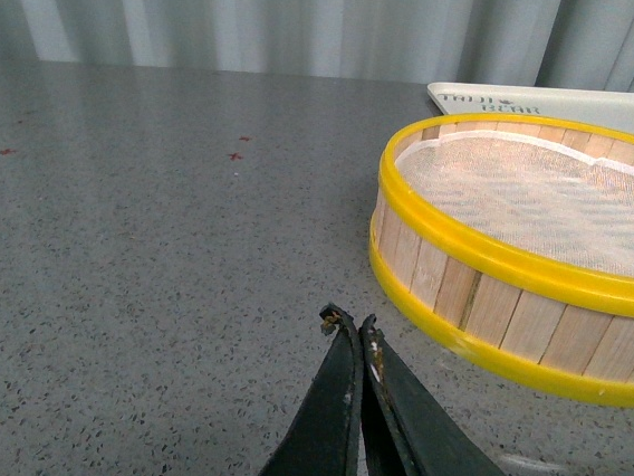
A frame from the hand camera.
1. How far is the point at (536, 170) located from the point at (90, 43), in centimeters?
About 68.4 cm.
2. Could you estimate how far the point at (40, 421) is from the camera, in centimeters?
The point at (40, 421) sits about 18.0 cm away.
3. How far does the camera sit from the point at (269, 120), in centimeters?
The camera is 52.2 cm from the point at (269, 120).
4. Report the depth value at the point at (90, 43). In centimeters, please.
Its depth is about 70.1 cm.
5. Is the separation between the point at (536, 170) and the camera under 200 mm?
No
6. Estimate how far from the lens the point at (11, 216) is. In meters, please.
It's 0.315 m away.
